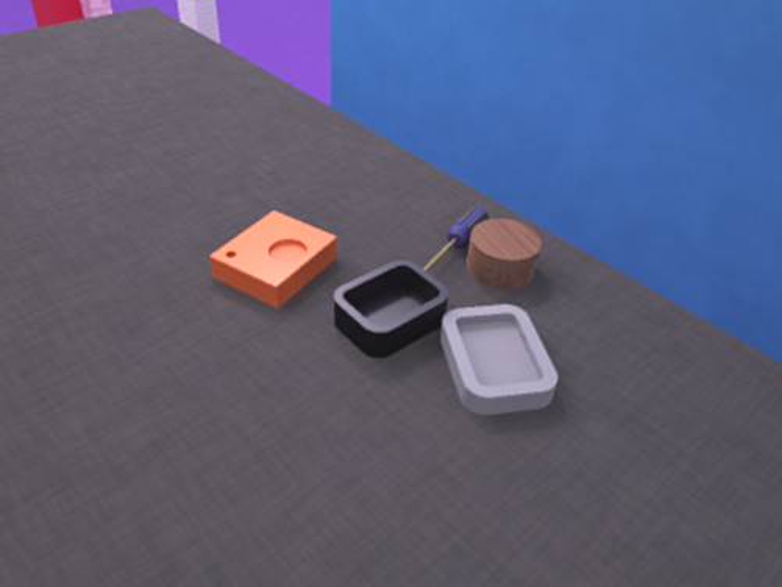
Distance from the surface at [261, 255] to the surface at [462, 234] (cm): 16 centimeters
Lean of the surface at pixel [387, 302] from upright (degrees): 90°
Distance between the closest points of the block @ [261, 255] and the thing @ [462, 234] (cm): 7 centimeters
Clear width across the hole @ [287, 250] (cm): 3 centimeters
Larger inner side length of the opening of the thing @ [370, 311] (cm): 6 centimeters
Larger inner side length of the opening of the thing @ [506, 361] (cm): 6 centimeters
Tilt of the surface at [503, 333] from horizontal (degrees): 0°
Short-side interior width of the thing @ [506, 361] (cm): 4 centimeters
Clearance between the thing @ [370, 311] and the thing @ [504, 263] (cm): 5 centimeters
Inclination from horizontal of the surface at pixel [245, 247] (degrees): 0°
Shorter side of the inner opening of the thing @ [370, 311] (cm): 4 centimeters
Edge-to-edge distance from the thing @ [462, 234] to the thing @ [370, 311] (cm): 1 centimeter
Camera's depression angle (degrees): 40°
